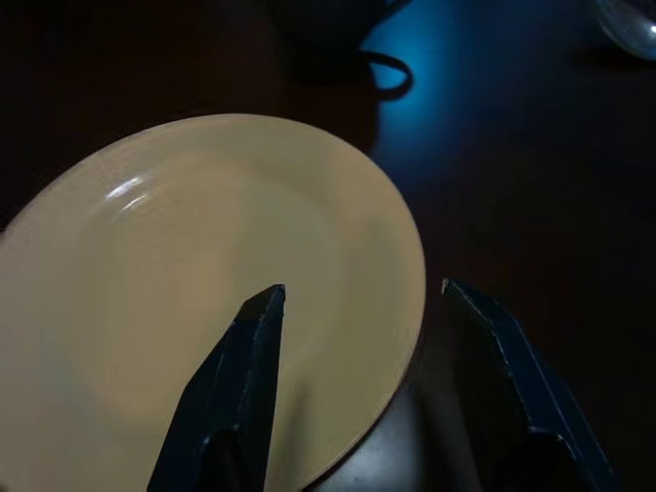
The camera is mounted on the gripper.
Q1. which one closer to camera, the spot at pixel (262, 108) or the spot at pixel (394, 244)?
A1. spot at pixel (394, 244)

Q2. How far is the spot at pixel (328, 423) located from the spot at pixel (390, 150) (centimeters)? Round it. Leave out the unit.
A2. 16

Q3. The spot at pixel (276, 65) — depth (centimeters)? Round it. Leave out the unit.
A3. 30

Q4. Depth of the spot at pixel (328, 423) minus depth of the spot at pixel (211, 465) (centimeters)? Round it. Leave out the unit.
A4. 9

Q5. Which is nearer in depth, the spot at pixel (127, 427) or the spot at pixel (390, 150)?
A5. spot at pixel (127, 427)

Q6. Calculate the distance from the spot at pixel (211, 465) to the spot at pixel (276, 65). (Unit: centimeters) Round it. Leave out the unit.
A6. 29

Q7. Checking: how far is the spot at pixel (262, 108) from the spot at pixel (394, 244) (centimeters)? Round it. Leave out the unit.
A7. 14

